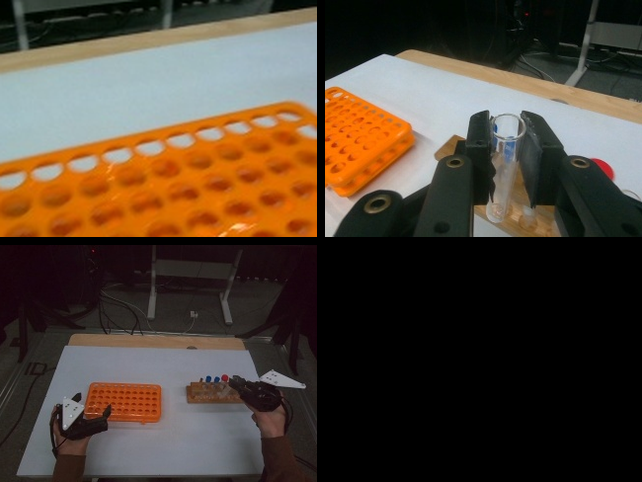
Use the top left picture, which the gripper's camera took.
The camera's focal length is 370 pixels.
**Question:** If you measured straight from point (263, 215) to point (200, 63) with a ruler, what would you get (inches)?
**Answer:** 11.2 inches or so.

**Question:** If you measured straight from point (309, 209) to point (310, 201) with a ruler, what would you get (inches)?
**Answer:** 0.3 inches or so.

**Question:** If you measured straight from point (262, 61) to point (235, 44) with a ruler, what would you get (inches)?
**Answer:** 2.1 inches or so.

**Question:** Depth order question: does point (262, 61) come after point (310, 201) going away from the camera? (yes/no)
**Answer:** yes

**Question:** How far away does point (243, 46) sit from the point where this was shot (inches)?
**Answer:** Maybe 19.9 inches.

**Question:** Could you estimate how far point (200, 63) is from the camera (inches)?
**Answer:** Estimated at 18.0 inches.

